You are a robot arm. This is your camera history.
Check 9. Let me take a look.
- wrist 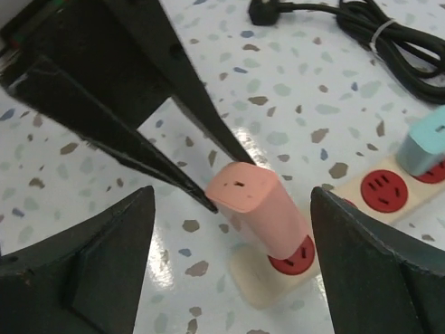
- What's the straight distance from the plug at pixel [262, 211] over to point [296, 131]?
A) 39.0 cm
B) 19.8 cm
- B
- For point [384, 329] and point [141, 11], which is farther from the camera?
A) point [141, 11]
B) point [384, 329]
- A
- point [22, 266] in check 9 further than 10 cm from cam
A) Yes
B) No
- B
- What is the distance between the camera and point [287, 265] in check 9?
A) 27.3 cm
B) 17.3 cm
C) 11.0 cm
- A
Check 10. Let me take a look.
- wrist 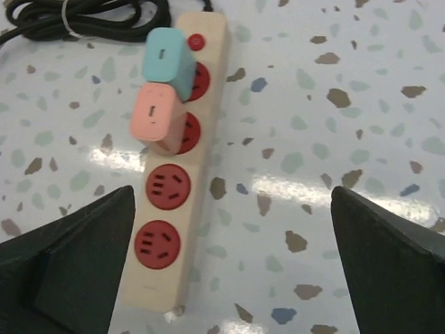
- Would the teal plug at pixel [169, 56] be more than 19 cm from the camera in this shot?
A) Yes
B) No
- A
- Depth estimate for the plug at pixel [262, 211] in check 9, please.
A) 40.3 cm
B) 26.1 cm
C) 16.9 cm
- C
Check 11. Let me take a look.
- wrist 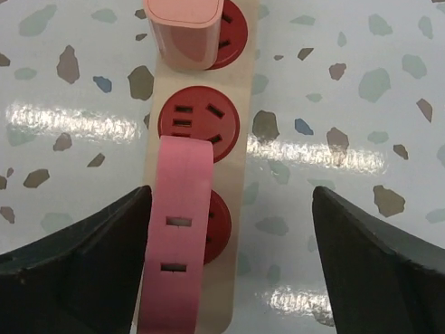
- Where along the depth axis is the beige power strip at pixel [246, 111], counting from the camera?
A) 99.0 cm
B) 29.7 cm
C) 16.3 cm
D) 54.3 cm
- C
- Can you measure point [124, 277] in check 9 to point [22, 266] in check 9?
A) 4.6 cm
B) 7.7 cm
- A
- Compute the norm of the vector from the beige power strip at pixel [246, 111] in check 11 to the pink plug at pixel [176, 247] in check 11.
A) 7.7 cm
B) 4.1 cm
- A
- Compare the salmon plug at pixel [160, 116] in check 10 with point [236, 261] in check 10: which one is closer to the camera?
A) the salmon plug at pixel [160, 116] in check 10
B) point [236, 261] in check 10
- A
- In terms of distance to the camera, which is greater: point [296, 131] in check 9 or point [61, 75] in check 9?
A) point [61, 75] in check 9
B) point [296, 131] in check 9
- B
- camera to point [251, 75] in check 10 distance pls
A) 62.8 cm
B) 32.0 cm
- B
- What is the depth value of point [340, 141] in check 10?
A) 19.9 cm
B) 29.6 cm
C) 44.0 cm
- B
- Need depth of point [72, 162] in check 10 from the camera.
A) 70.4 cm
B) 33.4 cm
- B
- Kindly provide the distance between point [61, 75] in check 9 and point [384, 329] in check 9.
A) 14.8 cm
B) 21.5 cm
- A
